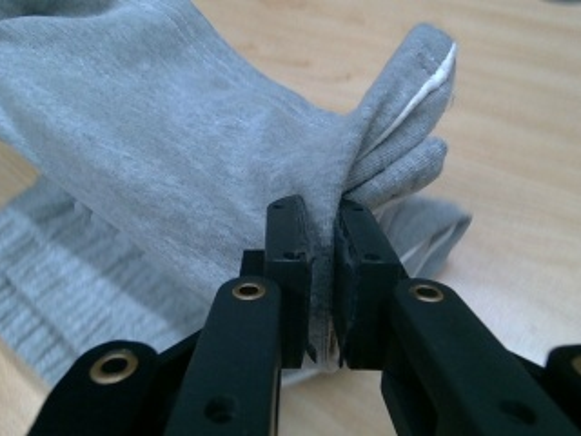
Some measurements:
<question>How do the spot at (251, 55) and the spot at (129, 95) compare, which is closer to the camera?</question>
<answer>The spot at (129, 95)</answer>
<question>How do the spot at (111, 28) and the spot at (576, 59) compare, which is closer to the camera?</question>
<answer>The spot at (111, 28)</answer>
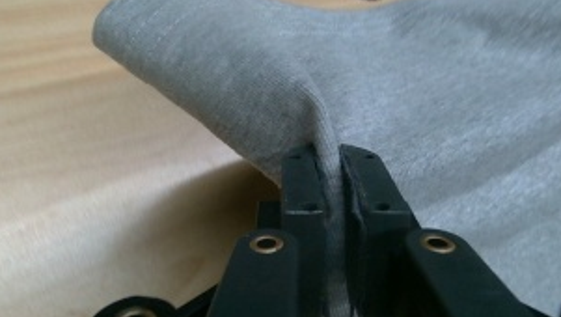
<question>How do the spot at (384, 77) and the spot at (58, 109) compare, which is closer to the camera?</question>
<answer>The spot at (384, 77)</answer>
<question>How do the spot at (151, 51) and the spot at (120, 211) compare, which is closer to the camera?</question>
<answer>The spot at (151, 51)</answer>
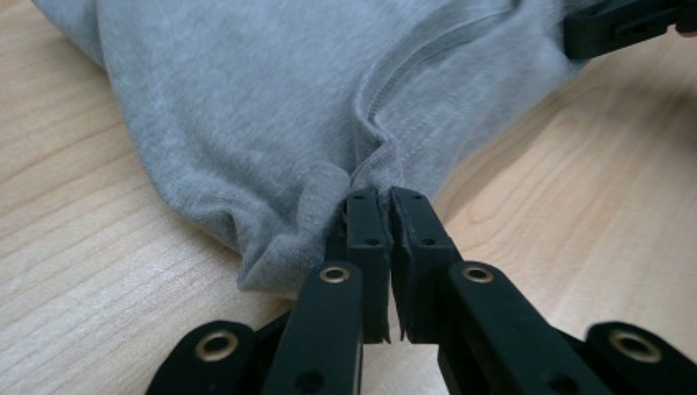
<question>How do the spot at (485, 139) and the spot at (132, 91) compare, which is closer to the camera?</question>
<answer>The spot at (132, 91)</answer>
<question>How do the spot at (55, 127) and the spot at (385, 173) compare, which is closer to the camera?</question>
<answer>The spot at (385, 173)</answer>
